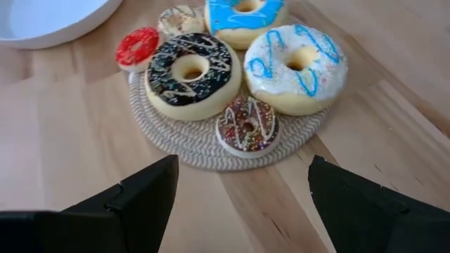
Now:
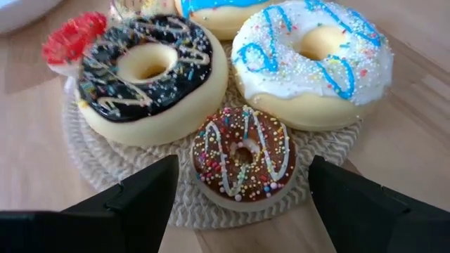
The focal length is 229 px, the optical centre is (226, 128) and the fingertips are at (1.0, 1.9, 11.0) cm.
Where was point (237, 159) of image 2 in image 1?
[244, 128]
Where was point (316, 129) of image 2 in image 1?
[295, 114]
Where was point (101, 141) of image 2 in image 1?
[158, 117]
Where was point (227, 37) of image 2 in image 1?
[241, 48]
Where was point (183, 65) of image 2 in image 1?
[213, 71]
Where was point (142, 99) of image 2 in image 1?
[189, 92]
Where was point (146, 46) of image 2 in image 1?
[188, 56]
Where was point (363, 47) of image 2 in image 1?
[326, 63]
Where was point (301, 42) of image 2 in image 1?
[290, 56]
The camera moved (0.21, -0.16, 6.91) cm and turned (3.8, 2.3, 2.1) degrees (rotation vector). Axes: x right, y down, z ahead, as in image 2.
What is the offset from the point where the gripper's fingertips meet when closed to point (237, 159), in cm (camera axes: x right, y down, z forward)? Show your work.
Match in image 1: (244, 128)
Lens distortion: small
With the camera's turn undone = (244, 128) rotated by (-3.8, -2.3, -2.1) degrees = (235, 143)
Shift in y = 143 - 159 = -16 px
Pixels from centre = 143 - 128 = 15 px
Depth = (focal length * move down - pixels from centre * move ahead) / shift = (229 * (-0.16) - 15 * 6.91) / (-16) = (-36.64 - 103.65) / (-16) = -140.29 / (-16) = 8.8 cm
Right of the camera = (x - centre x) * depth / focal length = (237 - 226) * 8.8 / 229 = 0.4 cm
Down from the camera = (y - centre y) * depth / focal length = (159 - 128) * 8.8 / 229 = 1.2 cm
From the fingertips = (right, down, depth) - fingertips = (0.4, 1.2, 8.8) - (1.0, 1.9, 11.0) = (-0.6, -0.7, -2.2) cm
If I closed now, would that point be between the fingertips? maybe
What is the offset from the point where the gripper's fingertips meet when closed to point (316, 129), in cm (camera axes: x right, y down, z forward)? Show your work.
Match in image 1: (295, 114)
Lens distortion: small
With the camera's turn undone = (295, 114) rotated by (-3.8, -2.3, -2.1) degrees = (285, 127)
Shift in x = 285 - 316 = -31 px
Pixels from centre = 285 - 226 = 59 px
Depth = (focal length * move right - pixels from centre * move ahead) / shift = (229 * 0.21 - 59 * 6.91) / (-31) = (48.09 - 407.69) / (-31) = -359.6 / (-31) = 11.6 cm
Right of the camera = (x - centre x) * depth / focal length = (316 - 226) * 11.6 / 229 = 4.6 cm
Down from the camera = (y - centre y) * depth / focal length = (129 - 128) * 11.6 / 229 = 0.1 cm
From the fingertips = (right, down, depth) - fingertips = (4.6, 0.1, 11.6) - (1.0, 1.9, 11.0) = (3.6, -1.8, 0.6) cm
If I closed now, would that point be between the fingertips? maybe
